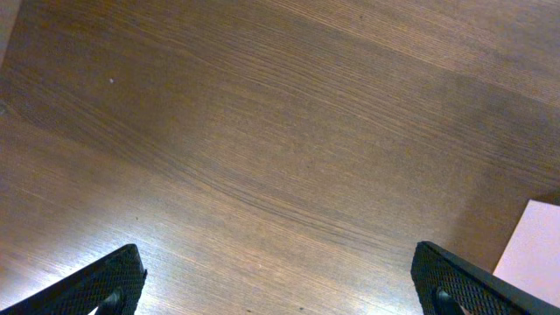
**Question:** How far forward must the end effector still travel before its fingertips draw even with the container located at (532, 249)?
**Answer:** Something like 7.5 inches.

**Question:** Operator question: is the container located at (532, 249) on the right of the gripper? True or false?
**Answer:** True

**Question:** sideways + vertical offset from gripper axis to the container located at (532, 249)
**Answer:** Move the gripper 12.1 inches to the right and 7.1 inches down.

